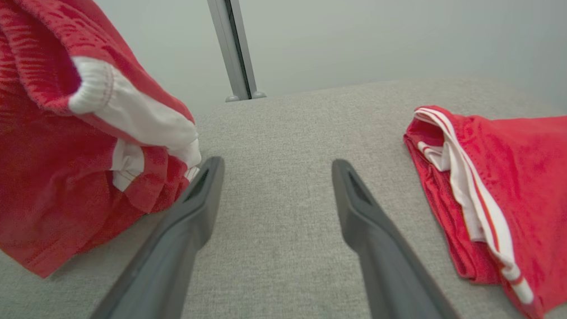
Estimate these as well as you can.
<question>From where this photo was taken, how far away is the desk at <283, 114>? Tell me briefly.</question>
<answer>Somewhere near 35.6 centimeters.</answer>
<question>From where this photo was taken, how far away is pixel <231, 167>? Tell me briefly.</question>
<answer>Somewhere near 27.6 centimeters.</answer>
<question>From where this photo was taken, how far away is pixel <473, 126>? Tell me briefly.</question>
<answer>Somewhere near 22.0 centimeters.</answer>
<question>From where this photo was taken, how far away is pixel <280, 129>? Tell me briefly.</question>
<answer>Somewhere near 32.2 centimeters.</answer>
